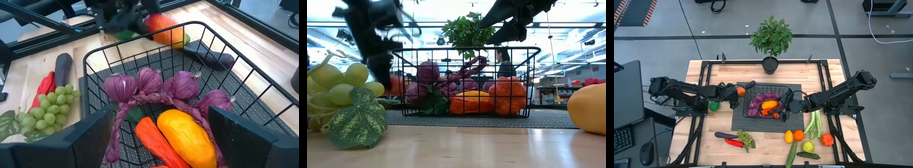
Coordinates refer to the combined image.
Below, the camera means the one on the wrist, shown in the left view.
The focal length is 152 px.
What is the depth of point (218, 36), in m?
0.251
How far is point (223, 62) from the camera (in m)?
0.343
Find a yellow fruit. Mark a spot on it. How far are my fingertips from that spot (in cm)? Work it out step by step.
Where the fingertips would meet: pixel (163, 110), depth ≈ 10.9 cm
Yellow fruit: pixel (187, 133), depth ≈ 21.5 cm
Ahead = object depth − fingertip depth = 21.5 − 10.9 = 10.6 cm
Right of the fingertips ≈ 4.5 cm
Down from the fingertips ≈ 5.0 cm
Total distance = √(ahead² + right² + down²) = √(10.6² + 4.5² + 5.0²) = 12.6 cm
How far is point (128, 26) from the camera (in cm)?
30.8
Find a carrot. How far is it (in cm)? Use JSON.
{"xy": [156, 139], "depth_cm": 24.1}
